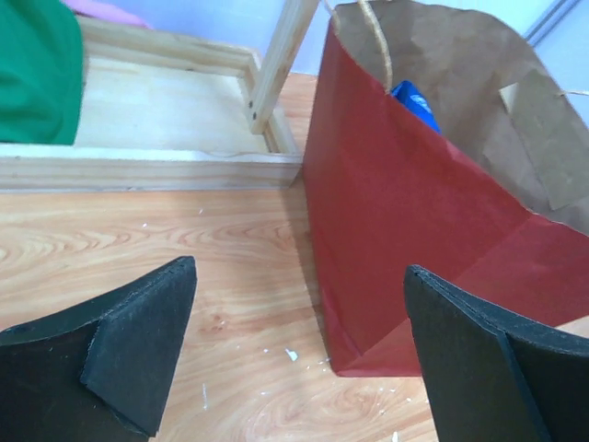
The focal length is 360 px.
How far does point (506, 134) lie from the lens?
14.12 inches

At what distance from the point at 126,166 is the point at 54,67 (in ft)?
0.499

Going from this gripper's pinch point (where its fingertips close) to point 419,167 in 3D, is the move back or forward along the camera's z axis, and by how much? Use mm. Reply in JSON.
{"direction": "forward", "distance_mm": 82}

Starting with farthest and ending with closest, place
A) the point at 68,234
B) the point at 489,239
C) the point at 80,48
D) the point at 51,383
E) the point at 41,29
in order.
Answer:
1. the point at 80,48
2. the point at 41,29
3. the point at 68,234
4. the point at 489,239
5. the point at 51,383

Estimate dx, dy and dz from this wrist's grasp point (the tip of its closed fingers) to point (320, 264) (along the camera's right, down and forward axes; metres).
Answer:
(0.022, 0.024, 0.231)

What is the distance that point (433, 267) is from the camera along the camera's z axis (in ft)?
0.805

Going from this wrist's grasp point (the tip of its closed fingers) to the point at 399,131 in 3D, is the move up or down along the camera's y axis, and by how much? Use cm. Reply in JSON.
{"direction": "up", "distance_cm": 7.9}

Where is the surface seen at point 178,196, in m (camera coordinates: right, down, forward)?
(-0.142, -0.032, 0.419)

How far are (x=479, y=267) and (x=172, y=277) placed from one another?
18.7 centimetres

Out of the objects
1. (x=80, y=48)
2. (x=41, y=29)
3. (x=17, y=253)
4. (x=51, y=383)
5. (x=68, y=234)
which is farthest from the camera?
(x=80, y=48)

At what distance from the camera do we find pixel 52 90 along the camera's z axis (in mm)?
381

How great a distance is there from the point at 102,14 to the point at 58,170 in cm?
24.8

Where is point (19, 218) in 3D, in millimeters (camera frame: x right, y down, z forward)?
(-266, -5, 337)

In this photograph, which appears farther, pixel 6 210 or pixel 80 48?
pixel 80 48

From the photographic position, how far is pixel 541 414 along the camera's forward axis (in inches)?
2.55

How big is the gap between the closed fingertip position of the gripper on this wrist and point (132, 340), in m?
0.071

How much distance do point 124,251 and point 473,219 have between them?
1.040 ft

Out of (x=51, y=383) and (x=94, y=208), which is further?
(x=94, y=208)

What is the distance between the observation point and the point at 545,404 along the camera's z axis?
0.063m

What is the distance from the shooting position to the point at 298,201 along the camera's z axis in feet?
1.602

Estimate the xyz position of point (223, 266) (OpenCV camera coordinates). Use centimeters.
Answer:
(-8.4, 4.6, 39.3)

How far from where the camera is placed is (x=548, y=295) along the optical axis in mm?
250

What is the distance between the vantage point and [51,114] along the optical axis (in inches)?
14.73

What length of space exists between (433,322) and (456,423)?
2.9cm

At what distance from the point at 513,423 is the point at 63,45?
0.524 m

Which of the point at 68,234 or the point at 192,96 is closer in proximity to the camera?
the point at 68,234

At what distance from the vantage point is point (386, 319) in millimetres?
291
